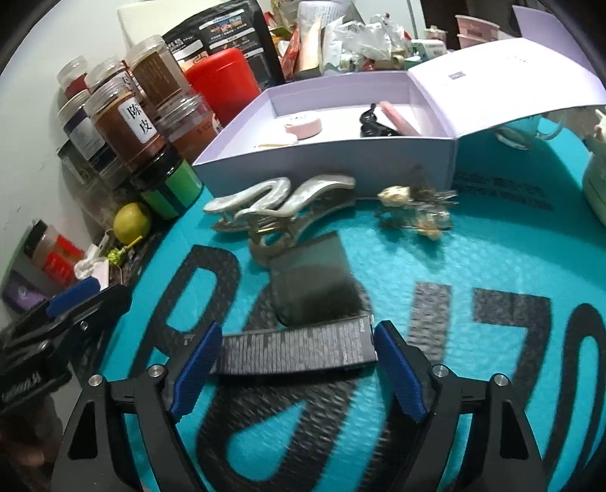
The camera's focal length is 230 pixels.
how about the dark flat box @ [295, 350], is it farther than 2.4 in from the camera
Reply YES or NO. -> YES
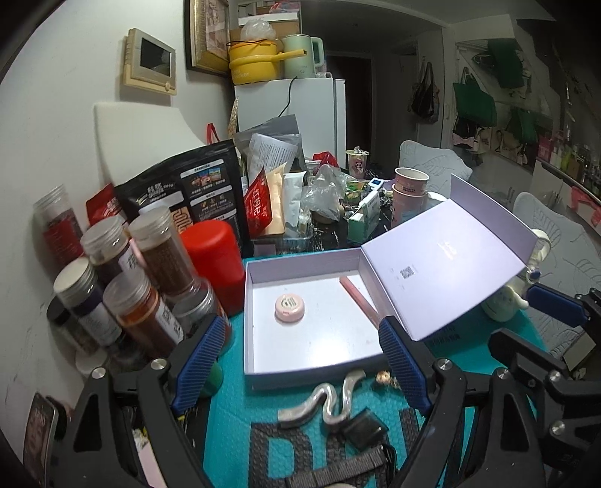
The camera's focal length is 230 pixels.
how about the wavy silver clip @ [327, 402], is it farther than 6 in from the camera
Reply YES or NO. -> YES
